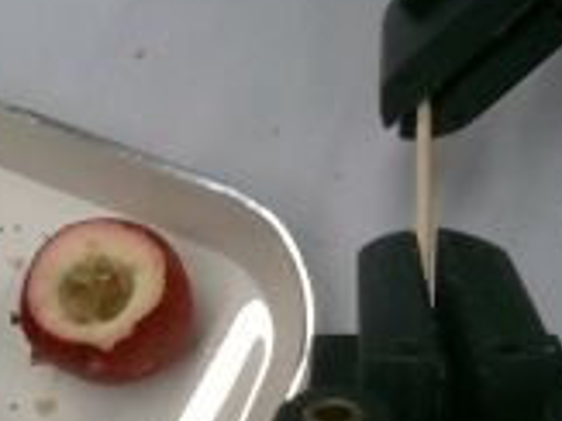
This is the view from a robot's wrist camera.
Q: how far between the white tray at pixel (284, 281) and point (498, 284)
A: 6.7cm
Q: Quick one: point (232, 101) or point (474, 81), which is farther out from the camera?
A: Point (232, 101)
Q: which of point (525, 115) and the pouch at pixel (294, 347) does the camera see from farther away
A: Not found
